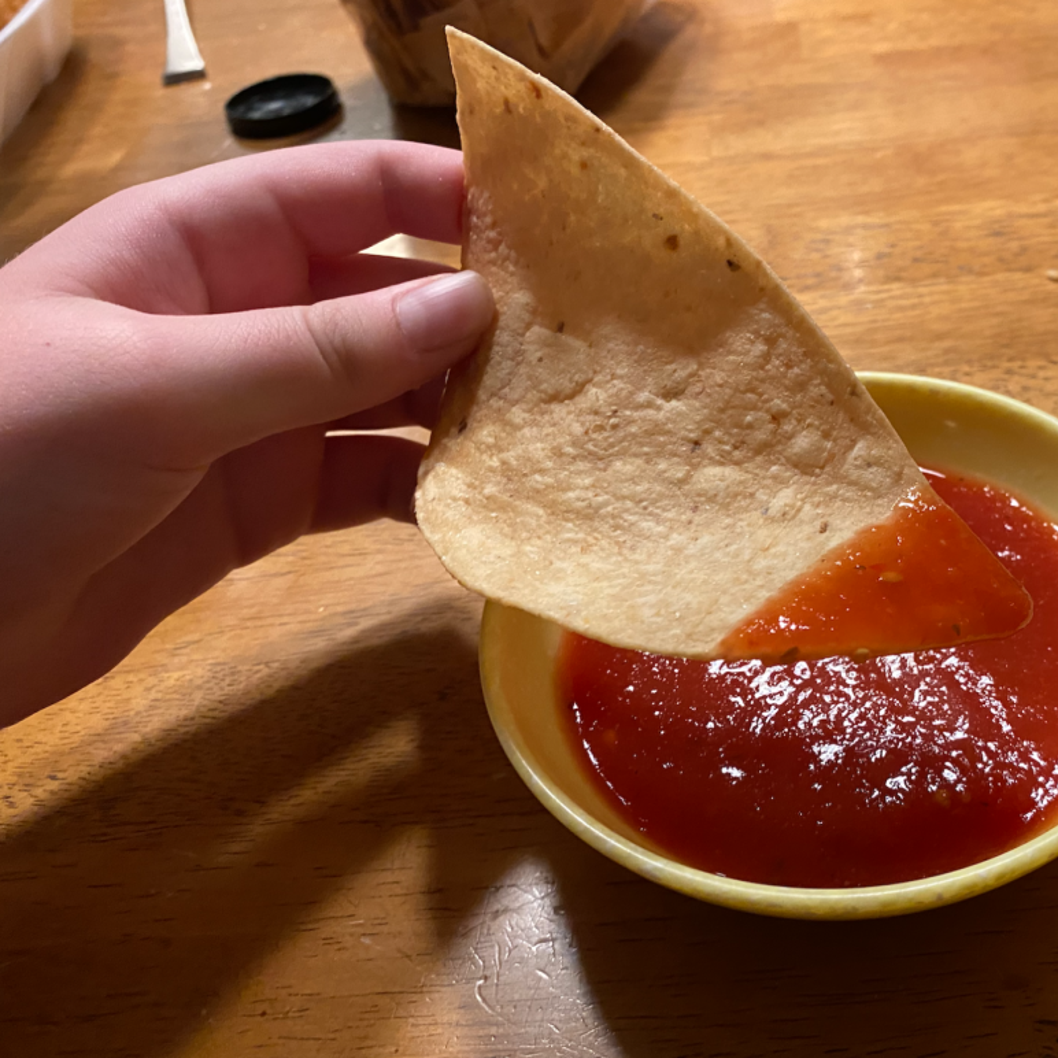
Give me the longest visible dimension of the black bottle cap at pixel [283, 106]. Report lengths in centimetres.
4.0 cm.
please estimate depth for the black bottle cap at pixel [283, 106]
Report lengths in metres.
0.511 m.
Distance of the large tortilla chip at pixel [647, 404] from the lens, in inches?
10.1 in.
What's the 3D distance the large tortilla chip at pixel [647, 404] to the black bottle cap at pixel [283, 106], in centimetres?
31.3 cm.
